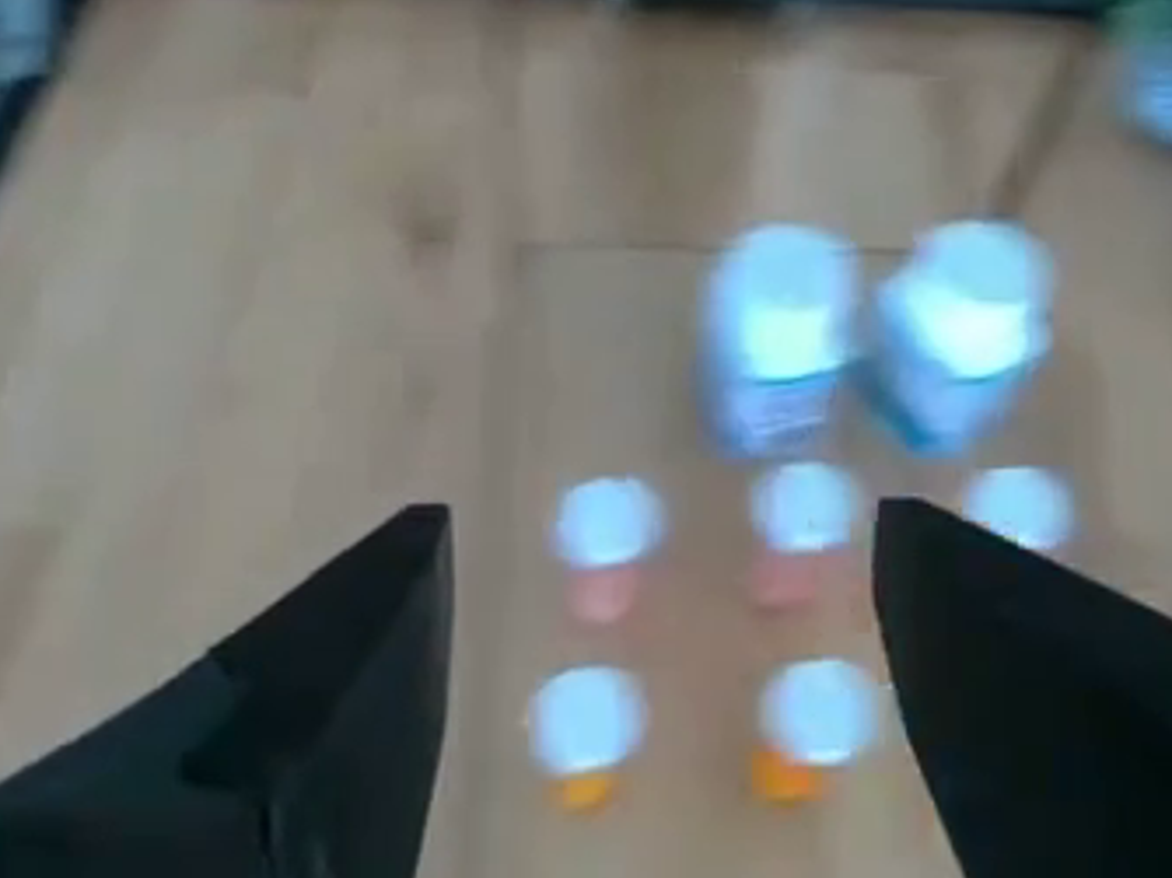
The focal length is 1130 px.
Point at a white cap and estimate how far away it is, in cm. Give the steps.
Location: (816, 715)
Opposite edges: (760, 711), (876, 711)
Apparent size = 876 - 760 = 116 px
Real size ~ 3.2 cm
Depth = focal length * real size / apparent size = 1130 * 3.2 / 116 = 31.2 cm
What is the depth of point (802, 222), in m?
0.56
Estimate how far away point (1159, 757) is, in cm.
6.4
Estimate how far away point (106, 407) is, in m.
0.49
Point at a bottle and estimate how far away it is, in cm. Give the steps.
Location: (785, 281)
Opposite edges: (706, 336), (852, 347)
Apparent size = sqrt((852 - 706)**2 + (347 - 336)**2) = 146 px
Real size ~ 5.0 cm
Depth = focal length * real size / apparent size = 1130 * 5.0 / 146 = 38.7 cm
